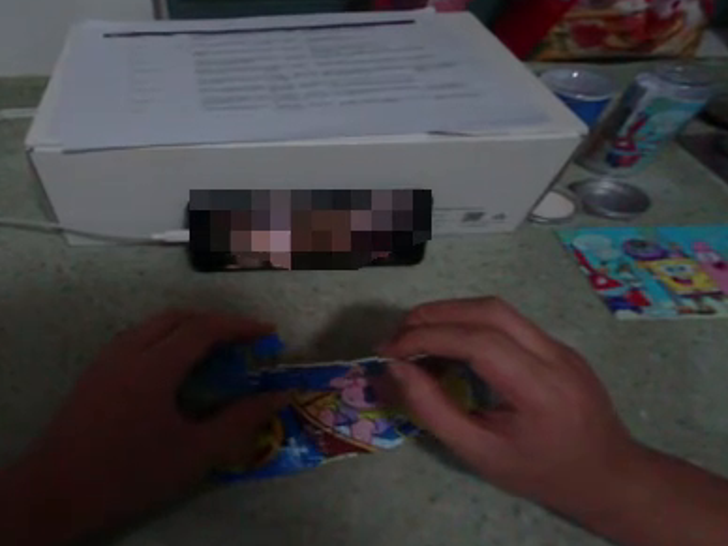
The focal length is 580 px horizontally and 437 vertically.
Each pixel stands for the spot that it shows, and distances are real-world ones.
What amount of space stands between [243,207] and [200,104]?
0.095 m

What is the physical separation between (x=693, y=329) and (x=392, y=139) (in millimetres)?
254

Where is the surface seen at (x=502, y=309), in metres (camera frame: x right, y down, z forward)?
(0.057, 0.019, 0.283)

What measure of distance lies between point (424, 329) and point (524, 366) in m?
0.043

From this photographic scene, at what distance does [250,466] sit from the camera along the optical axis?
12.57 inches

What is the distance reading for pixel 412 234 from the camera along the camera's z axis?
0.428 meters

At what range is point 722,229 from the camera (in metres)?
0.523

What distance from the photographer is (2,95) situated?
0.498m

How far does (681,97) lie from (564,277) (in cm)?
20.2

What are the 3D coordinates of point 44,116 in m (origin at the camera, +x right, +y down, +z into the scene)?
(-0.202, -0.130, 0.323)

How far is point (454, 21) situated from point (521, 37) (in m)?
0.154

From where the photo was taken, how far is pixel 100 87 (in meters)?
0.351

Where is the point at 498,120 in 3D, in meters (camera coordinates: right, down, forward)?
(0.082, -0.129, 0.384)

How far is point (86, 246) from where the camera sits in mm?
405

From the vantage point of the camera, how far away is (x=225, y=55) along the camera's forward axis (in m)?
0.404

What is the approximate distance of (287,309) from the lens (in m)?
0.399

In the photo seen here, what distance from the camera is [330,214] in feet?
1.311
